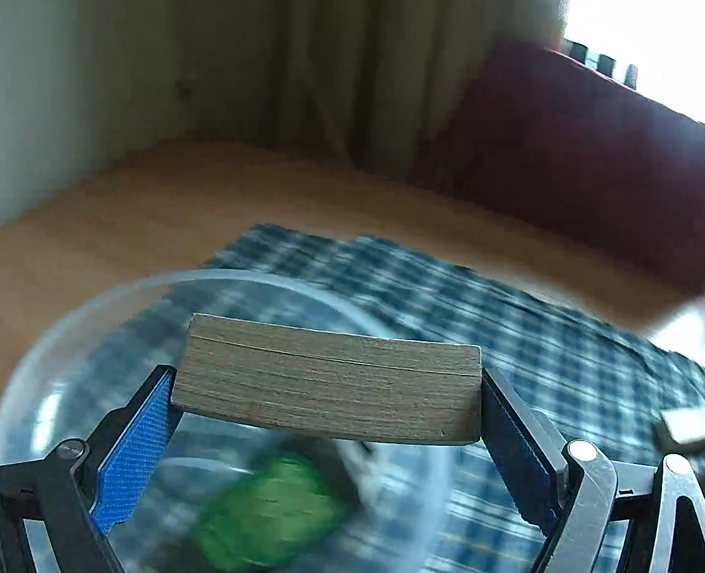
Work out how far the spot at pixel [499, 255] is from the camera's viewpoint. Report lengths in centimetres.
~38.0 cm
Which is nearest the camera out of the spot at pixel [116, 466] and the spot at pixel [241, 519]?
The spot at pixel [116, 466]
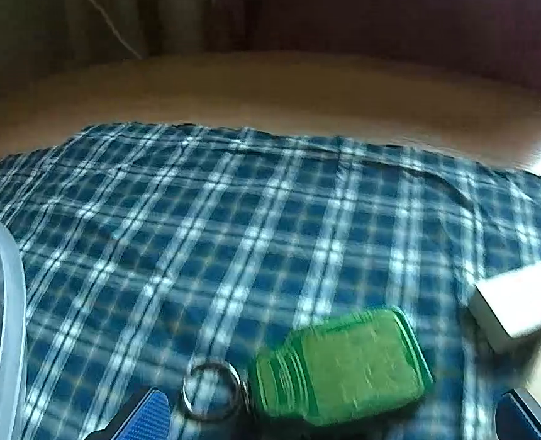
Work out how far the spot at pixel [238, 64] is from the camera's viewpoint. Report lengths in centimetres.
~37.9 cm
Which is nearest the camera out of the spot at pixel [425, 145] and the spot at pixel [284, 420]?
The spot at pixel [284, 420]
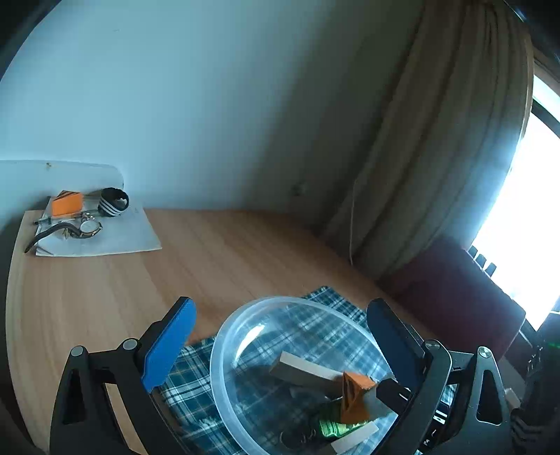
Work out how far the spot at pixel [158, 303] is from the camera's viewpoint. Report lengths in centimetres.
~19.6 cm
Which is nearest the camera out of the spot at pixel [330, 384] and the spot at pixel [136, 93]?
The spot at pixel [330, 384]
